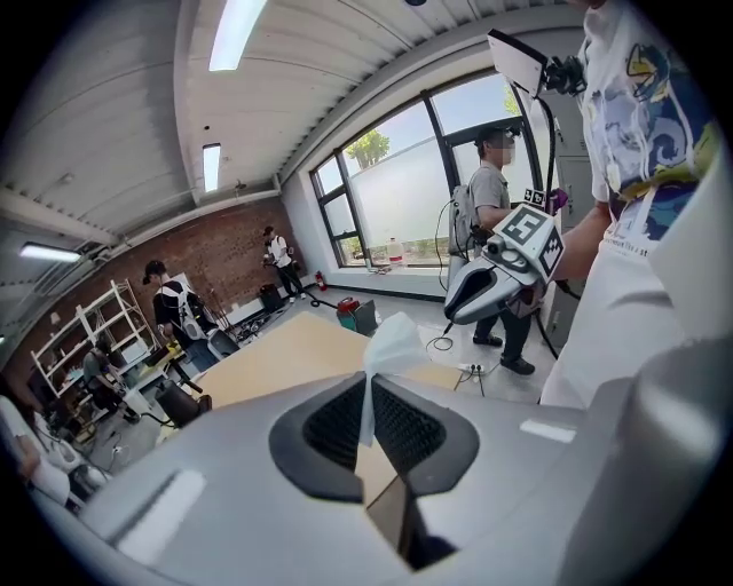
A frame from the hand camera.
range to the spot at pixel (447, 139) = 54.9 in
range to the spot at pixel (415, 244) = 93.4 in
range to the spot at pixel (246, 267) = 132.0 in
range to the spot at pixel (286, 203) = 143.2 in
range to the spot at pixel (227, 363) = 30.3 in
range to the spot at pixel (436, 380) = 16.9 in
